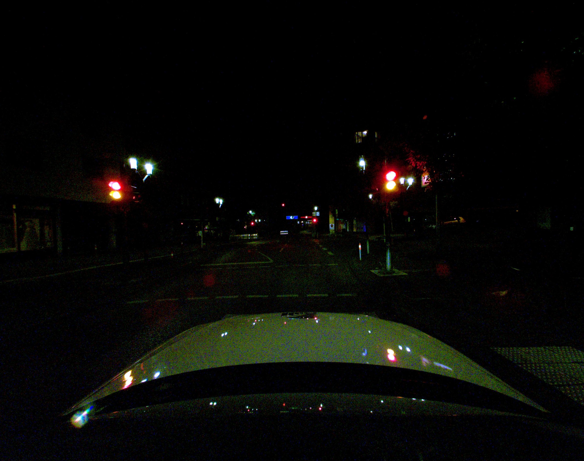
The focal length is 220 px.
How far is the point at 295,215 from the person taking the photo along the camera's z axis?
62.6m

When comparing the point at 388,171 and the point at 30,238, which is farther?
the point at 30,238

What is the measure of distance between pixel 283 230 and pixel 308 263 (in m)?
50.8

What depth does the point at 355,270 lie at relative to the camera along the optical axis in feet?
25.2

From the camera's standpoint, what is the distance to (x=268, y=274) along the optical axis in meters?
7.57

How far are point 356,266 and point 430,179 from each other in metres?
4.37

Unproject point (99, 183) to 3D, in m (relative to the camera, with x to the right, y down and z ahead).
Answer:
(-13.56, -3.13, 15.10)

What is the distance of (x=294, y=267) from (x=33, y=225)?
1549 centimetres

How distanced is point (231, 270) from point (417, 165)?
6.99m

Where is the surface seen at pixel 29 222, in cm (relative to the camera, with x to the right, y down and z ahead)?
(-1526, -38, 1252)

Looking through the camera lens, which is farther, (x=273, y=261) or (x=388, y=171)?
(x=273, y=261)

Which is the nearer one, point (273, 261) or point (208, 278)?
point (208, 278)

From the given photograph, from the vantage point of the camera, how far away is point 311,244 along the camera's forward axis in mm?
21151

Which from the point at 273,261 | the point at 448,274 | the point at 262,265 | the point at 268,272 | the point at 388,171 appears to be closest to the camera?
the point at 448,274

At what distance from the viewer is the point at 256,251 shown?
16798 mm

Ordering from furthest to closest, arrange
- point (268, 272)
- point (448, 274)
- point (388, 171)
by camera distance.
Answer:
1. point (268, 272)
2. point (388, 171)
3. point (448, 274)

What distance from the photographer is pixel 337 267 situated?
8.55 m

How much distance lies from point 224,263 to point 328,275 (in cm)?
595

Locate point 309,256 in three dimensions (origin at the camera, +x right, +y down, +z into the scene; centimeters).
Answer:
(75, 148, 1216)

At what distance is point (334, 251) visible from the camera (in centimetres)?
1368

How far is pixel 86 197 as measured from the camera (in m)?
14.3

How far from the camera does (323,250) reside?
15134mm

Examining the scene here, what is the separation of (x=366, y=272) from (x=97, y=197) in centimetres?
1801
